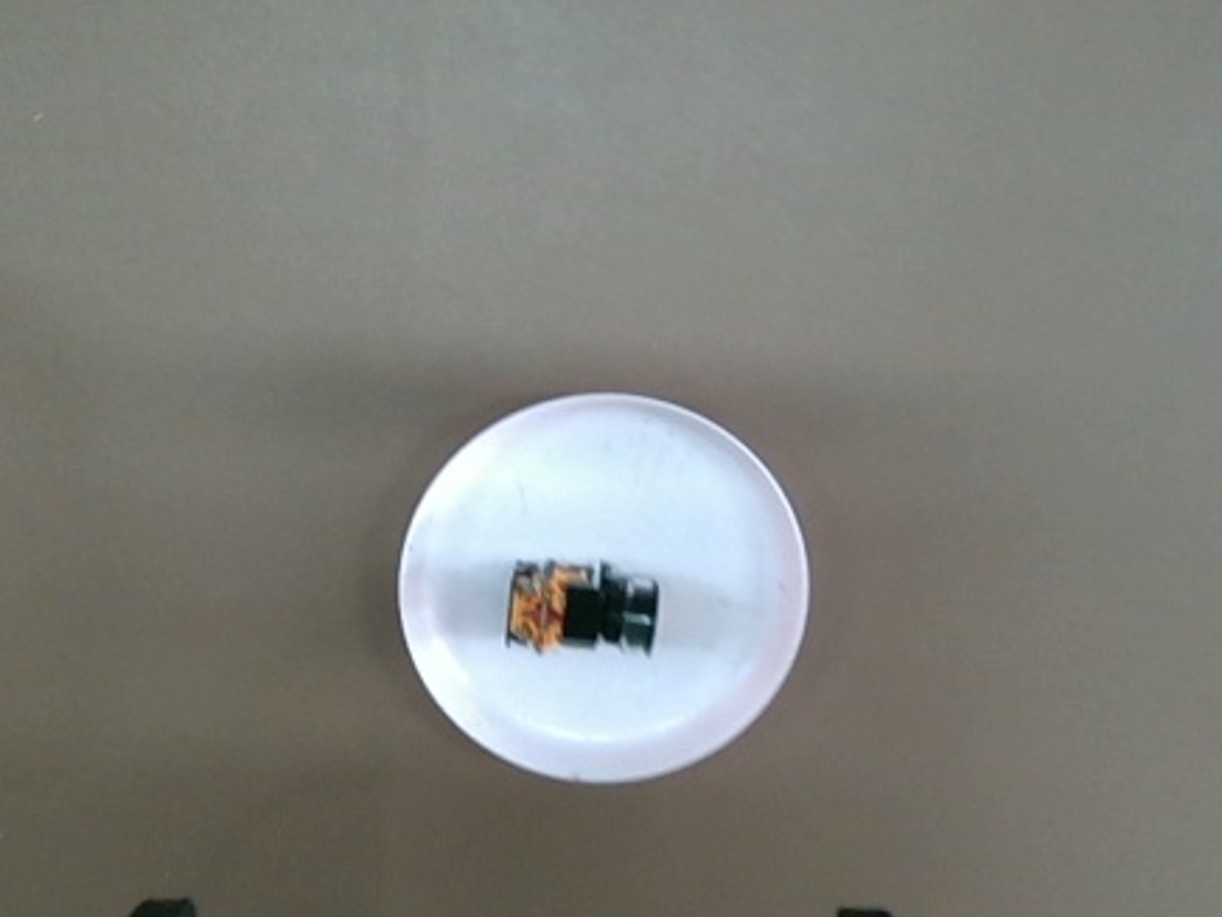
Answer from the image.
the plate at x=620, y=486 width estimate ... 186 mm
